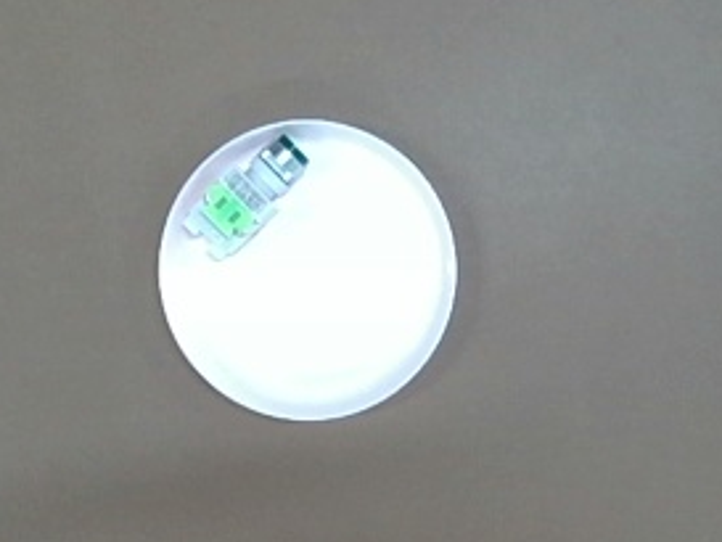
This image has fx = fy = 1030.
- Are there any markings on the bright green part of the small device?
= Yes, it has two small dark slot-like marks side by side.
- please estimate depth for the point at [112, 350]
I need it in metres. Number only.
= 0.664
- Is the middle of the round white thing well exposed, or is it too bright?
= It is too bright, with the middle washed out to nearly pure white.
- How far do you reckon the point at [334, 313] is from the point at [490, 96] in metres? Number only.
= 0.166
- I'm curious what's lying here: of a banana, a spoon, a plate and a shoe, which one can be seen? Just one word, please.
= Plate
- What distance is the point at [334, 313] from the camera at in metres? Number only.
= 0.650
